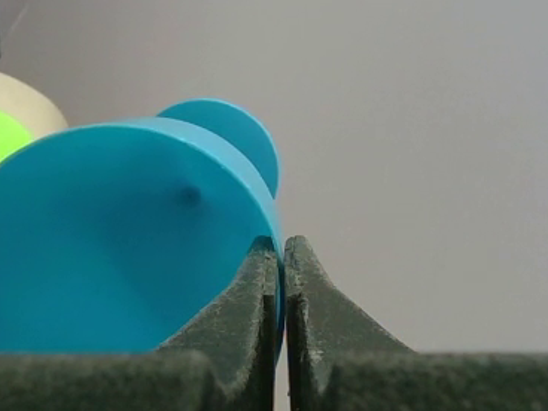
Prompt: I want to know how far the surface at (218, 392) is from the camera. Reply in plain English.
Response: Relative to the camera, the surface at (218, 392) sits at a depth of 43 millimeters.

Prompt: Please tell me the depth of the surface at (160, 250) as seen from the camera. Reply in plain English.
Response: The surface at (160, 250) has a depth from the camera of 162 millimeters.

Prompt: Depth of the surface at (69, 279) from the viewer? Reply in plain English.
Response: From the lens, the surface at (69, 279) is about 153 millimeters away.

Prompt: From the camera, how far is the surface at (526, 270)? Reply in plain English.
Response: From where the picture was taken, the surface at (526, 270) is about 641 millimeters away.

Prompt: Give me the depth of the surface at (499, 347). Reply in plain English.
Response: The surface at (499, 347) is at a depth of 659 millimeters.

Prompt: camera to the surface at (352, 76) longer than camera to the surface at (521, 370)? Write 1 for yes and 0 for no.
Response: 1

